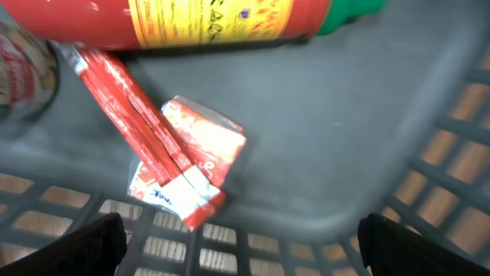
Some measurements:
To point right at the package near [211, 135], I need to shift 2.0 cm to the left and 0.5 cm up.
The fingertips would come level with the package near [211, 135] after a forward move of 7.1 cm.
